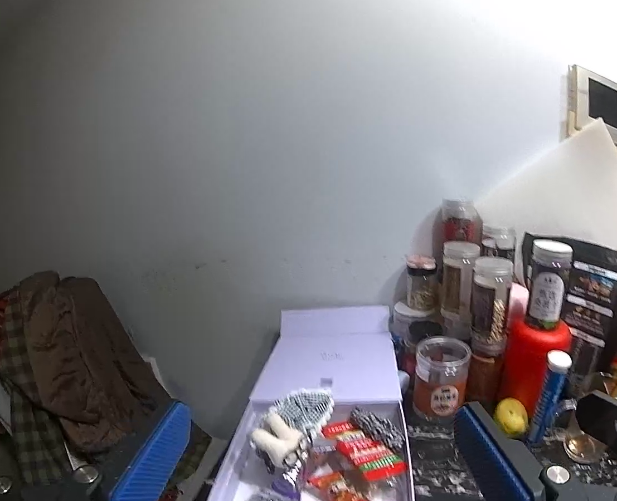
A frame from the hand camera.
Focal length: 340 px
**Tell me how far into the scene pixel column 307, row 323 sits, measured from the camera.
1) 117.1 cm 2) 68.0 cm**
2

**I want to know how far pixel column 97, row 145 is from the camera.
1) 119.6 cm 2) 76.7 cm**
2

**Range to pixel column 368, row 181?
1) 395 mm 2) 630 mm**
2

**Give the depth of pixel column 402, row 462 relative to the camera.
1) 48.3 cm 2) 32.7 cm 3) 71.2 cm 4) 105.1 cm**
2

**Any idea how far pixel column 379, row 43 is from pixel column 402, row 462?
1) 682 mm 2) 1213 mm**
1

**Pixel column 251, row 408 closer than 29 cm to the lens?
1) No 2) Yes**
1

